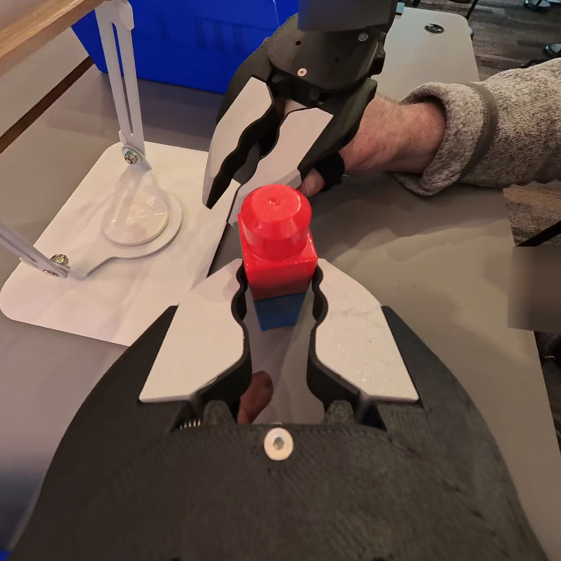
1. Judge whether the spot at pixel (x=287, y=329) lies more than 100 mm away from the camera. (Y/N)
Y.
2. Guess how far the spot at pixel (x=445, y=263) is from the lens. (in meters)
0.231 m.
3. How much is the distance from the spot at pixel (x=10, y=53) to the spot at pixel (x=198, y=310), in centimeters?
11.7 cm.
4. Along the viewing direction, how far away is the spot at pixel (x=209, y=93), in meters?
0.334 m.
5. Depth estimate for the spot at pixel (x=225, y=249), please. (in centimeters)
23.1 cm.
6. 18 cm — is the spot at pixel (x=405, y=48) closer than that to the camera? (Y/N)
N.
